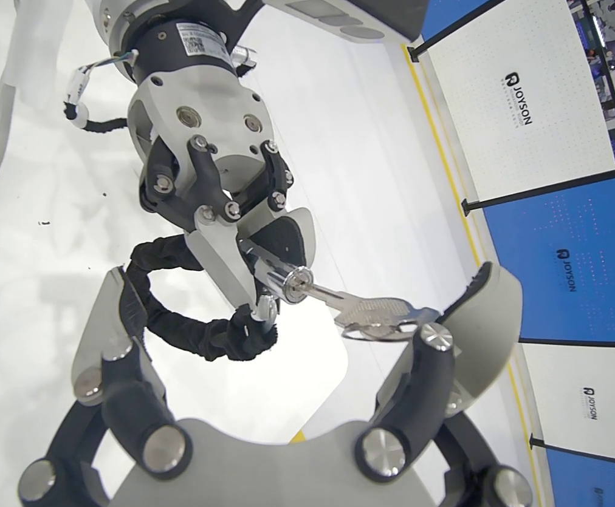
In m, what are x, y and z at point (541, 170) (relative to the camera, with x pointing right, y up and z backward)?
(1.847, 0.655, -2.322)

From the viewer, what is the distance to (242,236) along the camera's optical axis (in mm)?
168

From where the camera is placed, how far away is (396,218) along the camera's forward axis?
2.003 meters

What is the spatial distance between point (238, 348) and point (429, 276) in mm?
2206

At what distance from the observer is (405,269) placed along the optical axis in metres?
1.981

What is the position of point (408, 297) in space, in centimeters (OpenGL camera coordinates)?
(65.5, -29.4, -196.6)

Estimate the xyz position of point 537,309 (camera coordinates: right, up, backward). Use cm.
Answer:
(213.8, -53.0, -275.9)

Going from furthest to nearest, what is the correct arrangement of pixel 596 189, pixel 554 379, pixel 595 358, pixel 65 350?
pixel 554 379 → pixel 595 358 → pixel 596 189 → pixel 65 350

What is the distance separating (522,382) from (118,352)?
4.137 meters

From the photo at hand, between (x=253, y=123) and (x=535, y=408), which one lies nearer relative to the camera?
(x=253, y=123)

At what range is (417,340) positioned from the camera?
3.22 inches

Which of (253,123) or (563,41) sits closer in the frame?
(253,123)

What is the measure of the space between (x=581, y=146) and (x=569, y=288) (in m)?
1.168

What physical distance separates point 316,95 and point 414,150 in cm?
104.9

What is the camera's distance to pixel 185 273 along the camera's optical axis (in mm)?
458

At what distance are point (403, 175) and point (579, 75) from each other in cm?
137.3

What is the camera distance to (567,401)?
114.67 inches

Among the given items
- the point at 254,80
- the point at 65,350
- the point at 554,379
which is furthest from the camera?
the point at 554,379

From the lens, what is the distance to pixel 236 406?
49.1cm

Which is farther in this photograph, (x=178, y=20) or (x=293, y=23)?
(x=293, y=23)

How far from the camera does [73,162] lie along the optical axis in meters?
0.370

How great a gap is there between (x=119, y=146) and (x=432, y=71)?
293.5 centimetres

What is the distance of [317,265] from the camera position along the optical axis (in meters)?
1.467
